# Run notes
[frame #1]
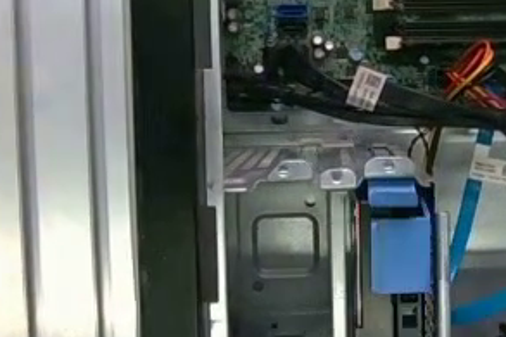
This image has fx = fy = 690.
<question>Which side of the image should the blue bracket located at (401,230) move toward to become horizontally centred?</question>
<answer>left</answer>
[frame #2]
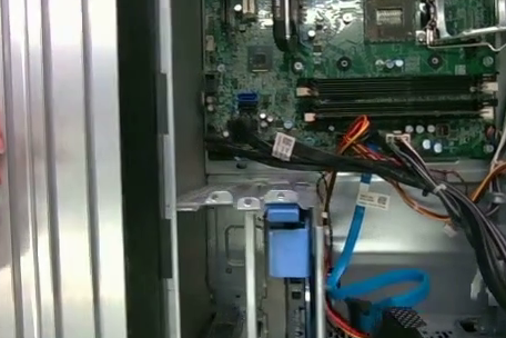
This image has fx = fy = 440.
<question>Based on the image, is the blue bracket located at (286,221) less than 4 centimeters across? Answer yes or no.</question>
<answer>yes</answer>
